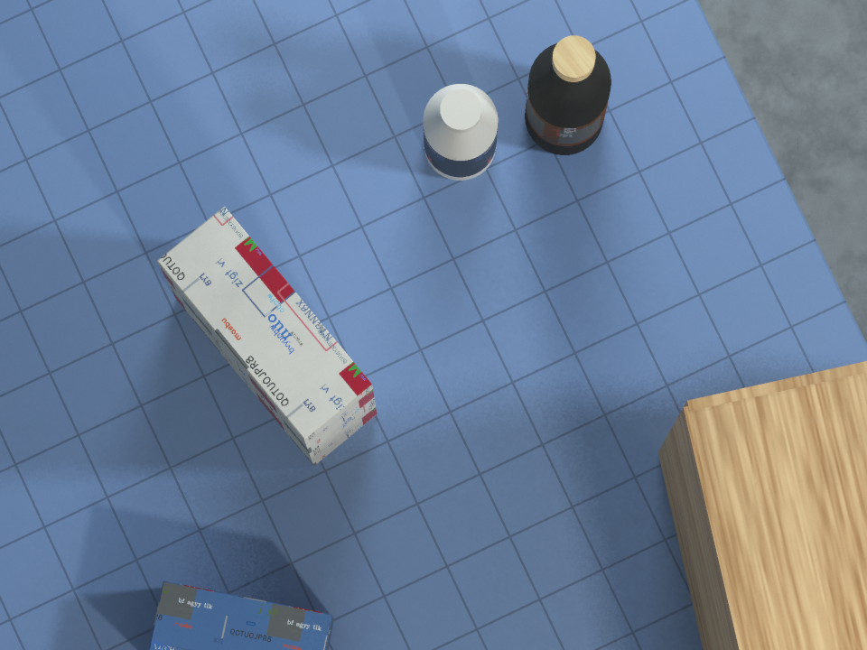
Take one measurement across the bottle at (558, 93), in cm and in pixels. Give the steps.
Real size ≈ 5.8 cm
Endpoints: (528, 89), (607, 101)
Size in the image = √((607 − 528)² + (101 − 89)²) = 80 px
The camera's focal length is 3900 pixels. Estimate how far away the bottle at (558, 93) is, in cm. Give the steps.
Distance from the camera = focal length × real size / size in the image = 3900 × 5.8 / 80 = 282.8 cm
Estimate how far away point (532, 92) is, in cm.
281.9
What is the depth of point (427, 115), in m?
2.85
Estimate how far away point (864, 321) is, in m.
3.65
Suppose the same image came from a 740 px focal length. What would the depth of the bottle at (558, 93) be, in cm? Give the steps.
Distance from the camera = focal length × real size / size in the image = 740 × 5.8 / 80 = 53.6 cm
